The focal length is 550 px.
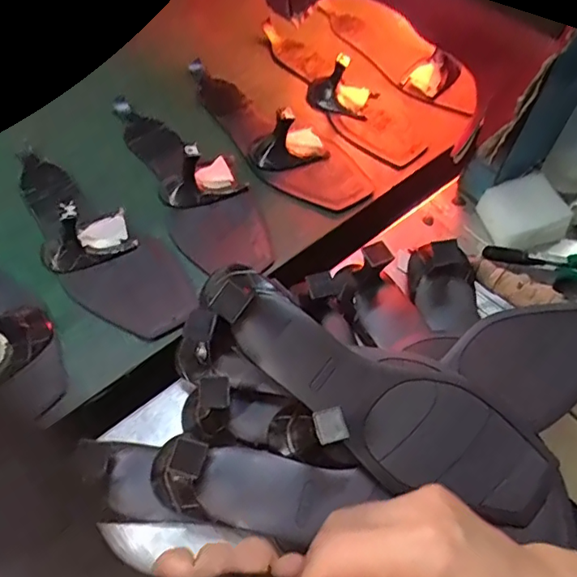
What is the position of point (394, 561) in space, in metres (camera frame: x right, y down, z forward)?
(0.044, 0.113, 0.229)

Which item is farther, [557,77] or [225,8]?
[225,8]

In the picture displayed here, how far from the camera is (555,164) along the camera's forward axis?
0.561 meters

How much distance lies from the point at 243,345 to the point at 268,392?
0.037m

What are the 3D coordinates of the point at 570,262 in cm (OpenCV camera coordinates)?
(24.1, -2.3, 47.1)

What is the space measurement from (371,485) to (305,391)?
0.073m

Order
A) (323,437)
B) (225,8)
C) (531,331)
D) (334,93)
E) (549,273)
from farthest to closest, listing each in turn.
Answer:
(225,8)
(334,93)
(549,273)
(531,331)
(323,437)

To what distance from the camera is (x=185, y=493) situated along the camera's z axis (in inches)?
13.69

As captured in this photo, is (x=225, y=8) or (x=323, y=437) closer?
(x=323, y=437)

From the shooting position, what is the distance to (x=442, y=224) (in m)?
0.522

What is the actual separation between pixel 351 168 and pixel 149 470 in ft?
1.145

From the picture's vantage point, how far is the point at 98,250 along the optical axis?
48.3cm

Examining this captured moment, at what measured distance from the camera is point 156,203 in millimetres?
526

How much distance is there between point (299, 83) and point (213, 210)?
0.688 ft

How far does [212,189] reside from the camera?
52.7cm

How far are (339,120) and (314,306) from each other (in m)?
0.266

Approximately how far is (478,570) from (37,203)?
470 millimetres

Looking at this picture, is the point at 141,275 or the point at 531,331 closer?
the point at 531,331

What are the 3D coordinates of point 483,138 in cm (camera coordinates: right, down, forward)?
(16.6, -12.8, 47.1)

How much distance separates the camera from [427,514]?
23.8 centimetres

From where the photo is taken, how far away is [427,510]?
24.0 centimetres

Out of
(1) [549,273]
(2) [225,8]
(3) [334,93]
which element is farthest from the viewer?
(2) [225,8]

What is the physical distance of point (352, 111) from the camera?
1.995ft
